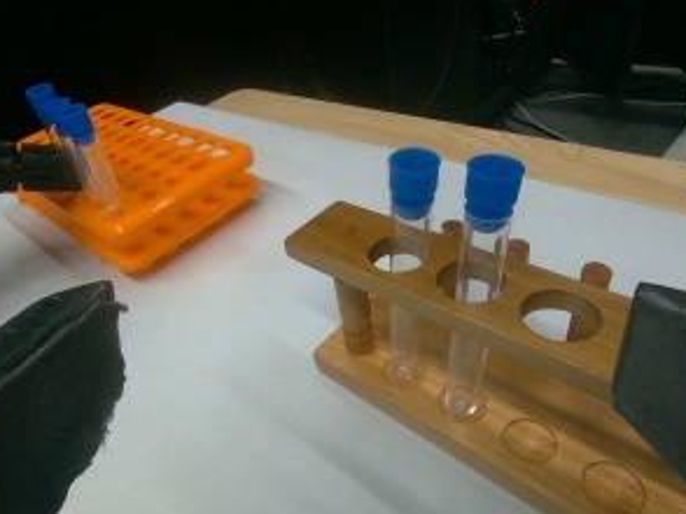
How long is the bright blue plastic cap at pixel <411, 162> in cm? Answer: Around 2.2 cm.
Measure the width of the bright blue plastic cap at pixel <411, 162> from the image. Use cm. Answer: Around 1.4 cm.
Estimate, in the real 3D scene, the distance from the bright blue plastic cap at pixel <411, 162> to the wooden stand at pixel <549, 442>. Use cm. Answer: Around 12.2 cm.
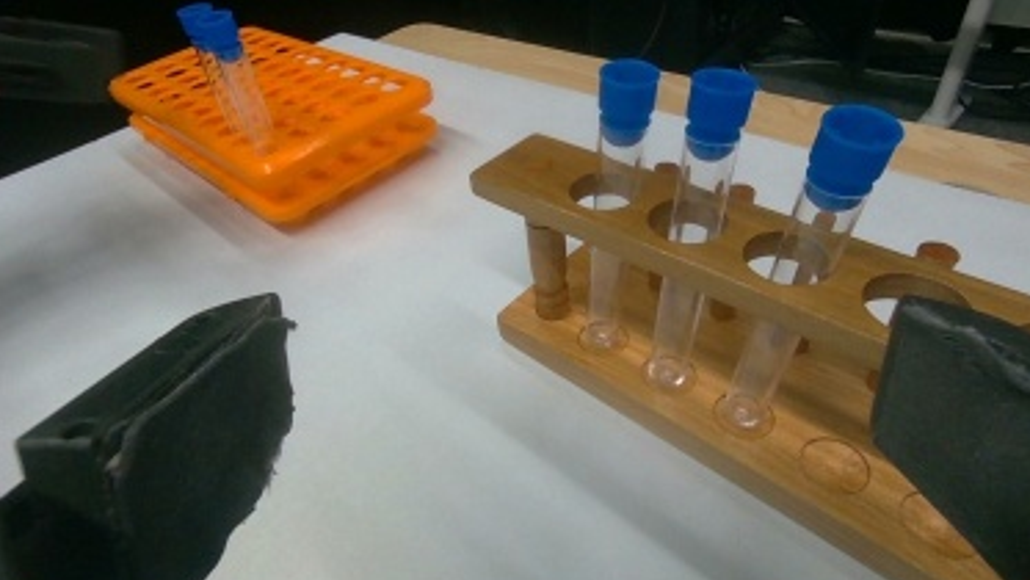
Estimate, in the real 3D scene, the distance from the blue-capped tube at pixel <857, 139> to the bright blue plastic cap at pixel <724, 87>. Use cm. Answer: Around 3.4 cm.
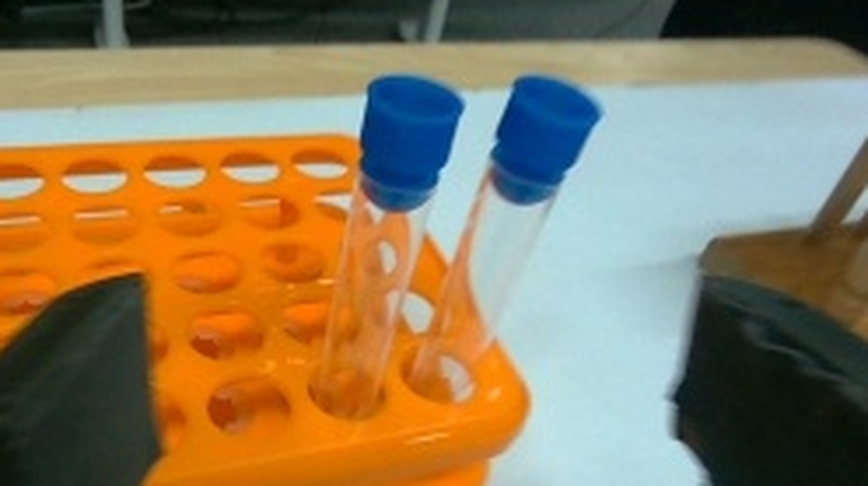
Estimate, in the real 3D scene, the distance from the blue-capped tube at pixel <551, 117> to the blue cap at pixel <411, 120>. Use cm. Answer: Around 2.6 cm.
